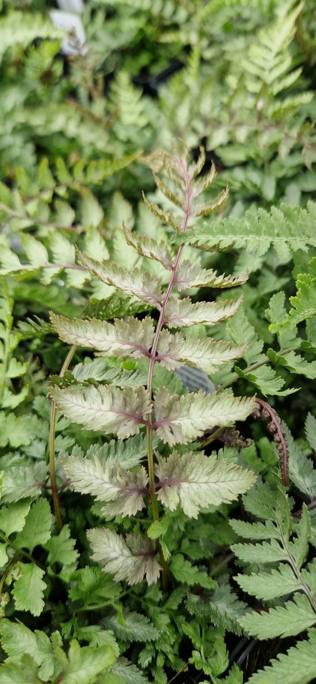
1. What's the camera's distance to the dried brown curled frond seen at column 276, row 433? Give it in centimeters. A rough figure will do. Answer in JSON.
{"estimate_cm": 36}
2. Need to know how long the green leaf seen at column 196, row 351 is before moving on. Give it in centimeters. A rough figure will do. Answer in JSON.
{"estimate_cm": 5}
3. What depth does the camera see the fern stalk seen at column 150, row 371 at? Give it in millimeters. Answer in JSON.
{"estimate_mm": 349}
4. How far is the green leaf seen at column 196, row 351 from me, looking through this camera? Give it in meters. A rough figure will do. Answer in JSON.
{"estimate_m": 0.34}
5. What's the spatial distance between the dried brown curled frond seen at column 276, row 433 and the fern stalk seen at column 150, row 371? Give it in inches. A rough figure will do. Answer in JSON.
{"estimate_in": 3}
